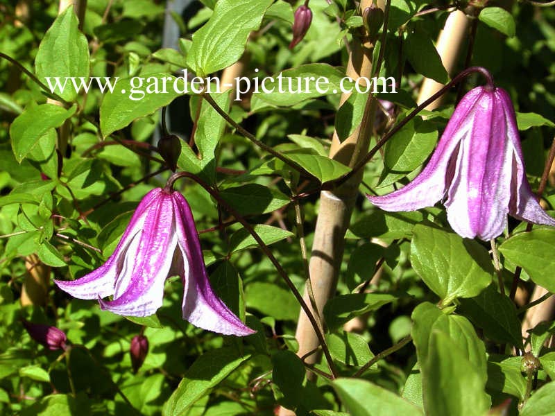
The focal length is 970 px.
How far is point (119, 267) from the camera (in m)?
0.423
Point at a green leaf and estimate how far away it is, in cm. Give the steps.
Position in the image: (63, 53)
Endpoints: (61, 96), (67, 7)
Apparent size = √((67 − 61)² + (96 − 7)²) = 89 px
Physical size ≈ 4.4 cm
Distance = focal length × physical size ÷ apparent size = 970 × 4.4 ÷ 89 = 48.0 cm
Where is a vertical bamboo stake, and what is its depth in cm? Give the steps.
Position in the image: (446, 53)
Endpoints: (426, 109), (462, 12)
Apparent size = √((462 − 426)² + (109 − 12)²) = 103 px
Physical size ≈ 6.0 cm
Distance = focal length × physical size ÷ apparent size = 970 × 6.0 ÷ 103 = 56.5 cm
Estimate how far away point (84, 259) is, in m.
0.483
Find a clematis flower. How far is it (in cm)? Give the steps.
Position in the image: (154, 263)
Endpoints: (118, 246), (252, 331)
Apparent size = √((252 − 118)² + (331 − 246)²) = 159 px
Physical size ≈ 6.7 cm
Distance = focal length × physical size ÷ apparent size = 970 × 6.7 ÷ 159 = 40.9 cm
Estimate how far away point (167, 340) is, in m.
0.594
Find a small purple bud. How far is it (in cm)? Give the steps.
Position in the image: (46, 335)
Endpoints: (23, 324), (65, 344)
Apparent size = √((65 − 23)² + (344 − 324)²) = 47 px
Physical size ≈ 2.6 cm
Distance = focal length × physical size ÷ apparent size = 970 × 2.6 ÷ 47 = 53.7 cm
